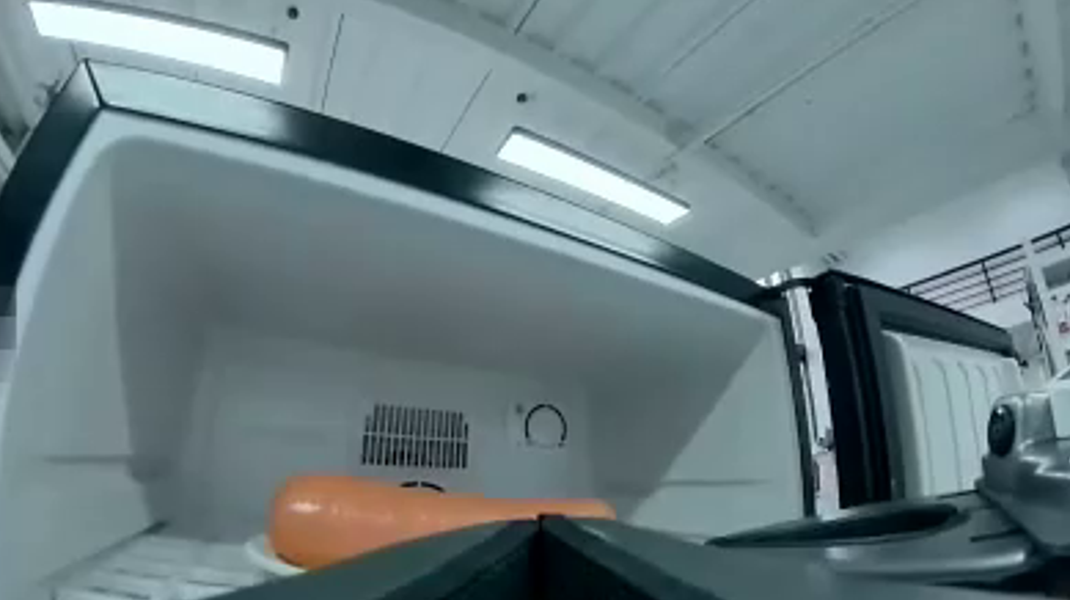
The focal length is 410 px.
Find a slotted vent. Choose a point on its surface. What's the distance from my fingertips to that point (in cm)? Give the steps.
Where the fingertips would meet: at (561, 509), depth ≈ 11.0 cm
Slotted vent: at (402, 436), depth ≈ 31.1 cm
Ahead = object depth - fingertip depth = 31.1 - 11.0 = 20.1 cm
Right of the fingertips ≈ -11.0 cm
Down from the fingertips ≈ 3.9 cm
Distance = √(ahead² + right² + down²) = √(20.1² + (-11.0)² + 3.9²) = 23.2 cm
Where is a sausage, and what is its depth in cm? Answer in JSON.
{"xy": [328, 521], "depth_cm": 15.2}
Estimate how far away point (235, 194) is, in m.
0.133
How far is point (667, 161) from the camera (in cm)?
225.8
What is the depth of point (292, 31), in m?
1.541
